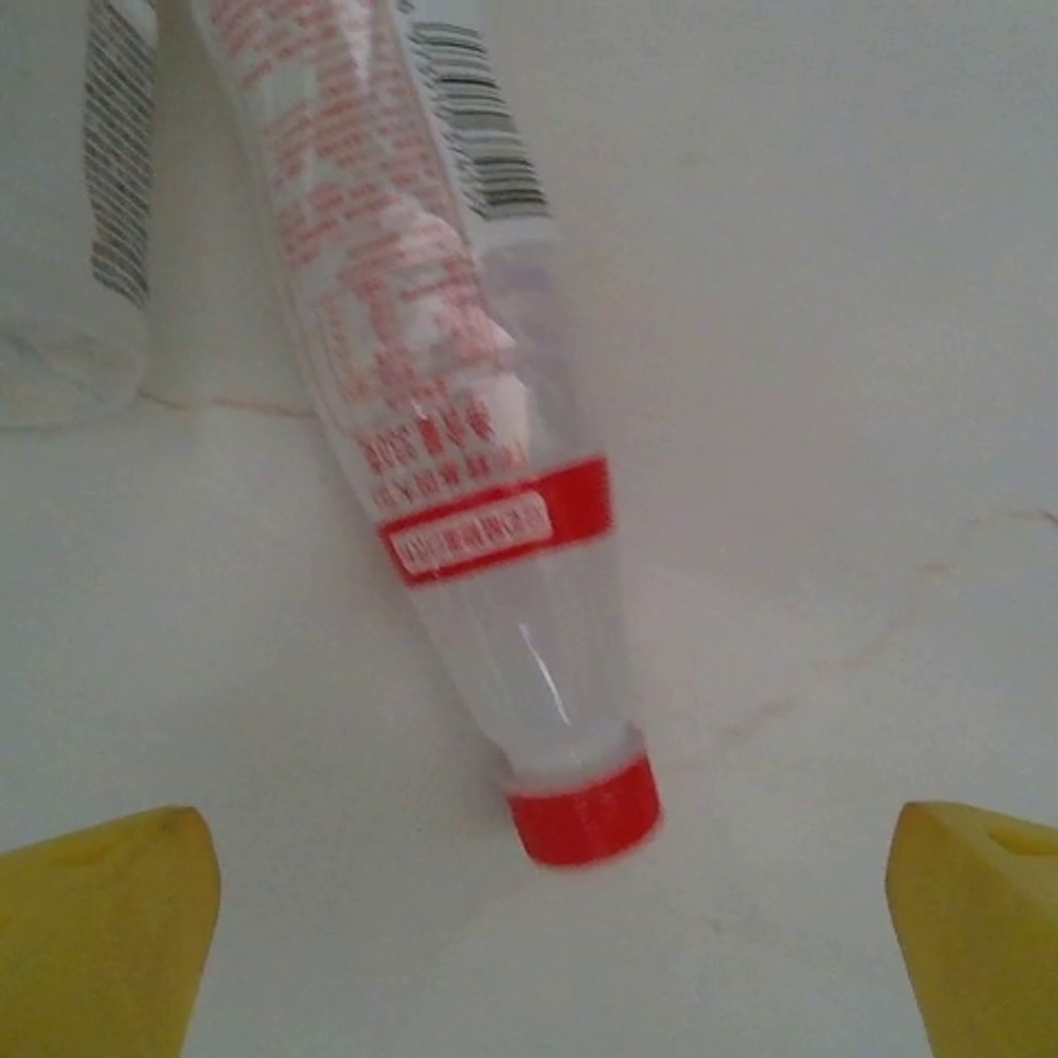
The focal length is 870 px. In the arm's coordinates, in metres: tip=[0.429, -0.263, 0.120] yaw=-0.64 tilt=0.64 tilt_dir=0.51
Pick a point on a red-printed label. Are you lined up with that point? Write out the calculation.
Red-printed label: at (428, 397)
Going straight down, the gripper lands at: (421, 749)
Error right in the image ≈ -0.006 m
Error up in the image ≈ 0.064 m
Image right, in the arm's axes = (cos(yaw), sin(yaw)) = (cos(-0.64), sin(-0.64)) = (0.802, -0.597)
Image up, in the arm's axes = (-sin(yaw), cos(yaw)) = (0.597, 0.802)
Move = error right · image right + error up · image up = -0.006 · (0.802, -0.597) + 0.064 · (0.597, 0.802) = (0.033, 0.055) m
Target = tip + move = (0.429, -0.263) + (0.033, 0.055) = (0.462, -0.208) m
Distance to move = √(0.033² + 0.055²) = 0.064 m
Lined up (within 0.02 m)? 0.064 ≥ 0.02, so no
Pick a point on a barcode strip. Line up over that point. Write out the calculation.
Barcode strip: at (120, 155)
Going straight down, the gripper lands at: (421, 749)
Error right in the image ≈ -0.058 m
Error up in the image ≈ 0.106 m
Image right, in the arm's axes = (cos(yaw), sin(yaw)) = (cos(-0.64), sin(-0.64)) = (0.802, -0.597)
Image up, in the arm's axes = (-sin(yaw), cos(yaw)) = (0.597, 0.802)
Move = error right · image right + error up · image up = -0.058 · (0.802, -0.597) + 0.106 · (0.597, 0.802) = (0.017, 0.120) m
Target = tip + move = (0.429, -0.263) + (0.017, 0.120) = (0.446, -0.143) m
Distance to move = √(0.017² + 0.120²) = 0.121 m
Lined up before the move (within 0.02 m)? 0.121 ≥ 0.02, so no
